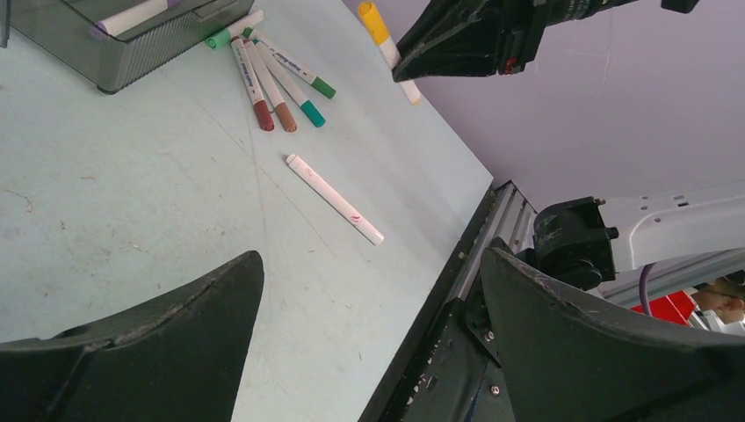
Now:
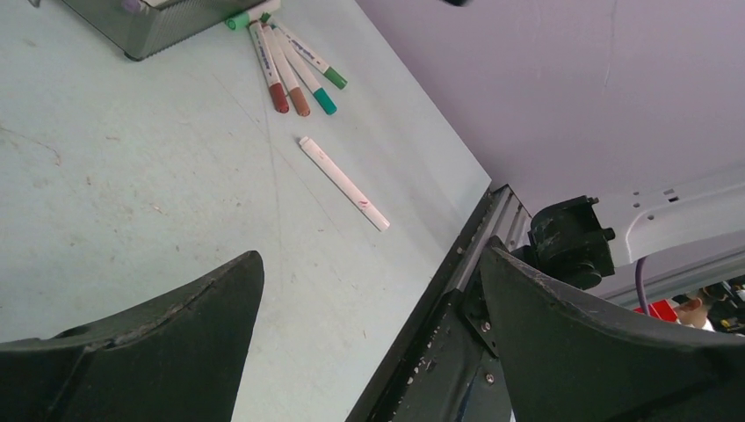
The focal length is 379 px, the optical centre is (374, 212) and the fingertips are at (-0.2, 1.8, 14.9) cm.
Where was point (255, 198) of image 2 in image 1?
[240, 224]
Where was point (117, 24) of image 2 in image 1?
[87, 57]
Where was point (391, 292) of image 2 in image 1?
[388, 308]
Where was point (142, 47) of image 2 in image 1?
[115, 79]
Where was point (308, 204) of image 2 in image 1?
[297, 225]
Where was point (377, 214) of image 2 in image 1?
[370, 228]
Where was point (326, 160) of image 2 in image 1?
[315, 177]
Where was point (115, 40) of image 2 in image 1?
[87, 75]
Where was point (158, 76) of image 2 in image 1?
[135, 106]
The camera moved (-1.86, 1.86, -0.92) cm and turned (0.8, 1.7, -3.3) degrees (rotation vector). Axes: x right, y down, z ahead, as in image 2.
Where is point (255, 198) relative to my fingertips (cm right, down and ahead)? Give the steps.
In image 1: (240, 224)
Lens distortion: small
Without the rotation = (240, 224) rotated by (-0.8, -1.7, 3.3) degrees = (227, 221)
Shift in x = 227 - 255 = -28 px
Pixels from centre = 227 - 374 = -147 px
Depth = (focal length * move right - pixels from centre * move ahead) / shift = (379 * (-1.86) - (-147) * (-0.92)) / (-28) = (-704.94 - 135.24) / (-28) = -840.18 / (-28) = 30.0 cm
Right of the camera = (x - centre x) * depth / focal length = (255 - 374) * 30.0 / 379 = -9.4 cm
Down from the camera = (y - centre y) * depth / focal length = (198 - 212) * 30.0 / 379 = -1.1 cm
Offset = (right, down, depth) - fingertips = (-9.4, -1.1, 30.0) - (-0.2, 1.8, 14.9) = (-9.2, -2.9, 15.1) cm
Between the fingers? no
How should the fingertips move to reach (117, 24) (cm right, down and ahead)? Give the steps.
In image 1: (87, 57)
Lens distortion: small
Without the rotation = (87, 57) rotated by (-0.8, -1.7, 3.3) degrees = (80, 43)
Shift in x = 80 - 117 = -37 px
Pixels from centre = 80 - 374 = -294 px
Depth = (focal length * move right - pixels from centre * move ahead) / shift = (379 * (-1.86) - (-294) * (-0.92)) / (-37) = (-704.94 - 270.48) / (-37) = -975.42 / (-37) = 26.4 cm
Right of the camera ~ -18.2 cm
Down from the camera ~ -13.3 cm
Offset = (right, down, depth) - fingertips = (-18.2, -13.3, 26.4) - (-0.2, 1.8, 14.9) = (-18.0, -15.1, 11.5) cm
Between the fingers? no
